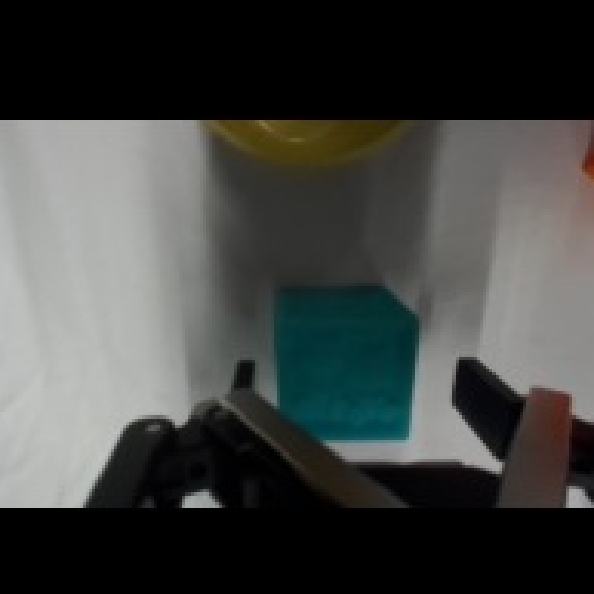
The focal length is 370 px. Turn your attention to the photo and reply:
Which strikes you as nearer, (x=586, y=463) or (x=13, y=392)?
(x=586, y=463)

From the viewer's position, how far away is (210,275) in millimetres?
185

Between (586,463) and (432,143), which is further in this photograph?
(432,143)

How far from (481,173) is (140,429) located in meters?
0.179

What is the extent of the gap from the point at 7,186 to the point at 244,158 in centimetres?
11.1

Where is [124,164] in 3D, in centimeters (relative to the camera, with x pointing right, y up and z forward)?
(-7.9, 6.1, 17.1)

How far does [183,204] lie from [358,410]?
0.403 ft

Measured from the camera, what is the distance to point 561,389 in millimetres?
209

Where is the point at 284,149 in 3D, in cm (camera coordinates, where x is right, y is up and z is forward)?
(-0.5, 6.3, 16.4)

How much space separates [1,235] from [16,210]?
0.59 inches

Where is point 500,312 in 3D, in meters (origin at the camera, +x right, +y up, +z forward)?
(0.105, -0.008, 0.197)

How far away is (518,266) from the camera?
0.630ft

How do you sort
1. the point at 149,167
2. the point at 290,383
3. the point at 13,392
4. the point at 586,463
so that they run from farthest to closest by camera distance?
the point at 13,392
the point at 149,167
the point at 290,383
the point at 586,463

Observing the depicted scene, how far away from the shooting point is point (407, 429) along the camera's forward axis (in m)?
0.153

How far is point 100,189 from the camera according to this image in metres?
0.173

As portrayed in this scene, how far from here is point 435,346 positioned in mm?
200

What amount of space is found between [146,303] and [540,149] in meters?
0.201

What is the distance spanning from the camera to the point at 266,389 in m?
0.200

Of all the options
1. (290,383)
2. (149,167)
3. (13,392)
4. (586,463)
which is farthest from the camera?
(13,392)

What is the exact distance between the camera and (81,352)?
19.1 centimetres

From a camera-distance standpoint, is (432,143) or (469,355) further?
(469,355)

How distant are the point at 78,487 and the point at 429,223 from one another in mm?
245

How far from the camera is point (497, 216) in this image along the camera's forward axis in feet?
0.610
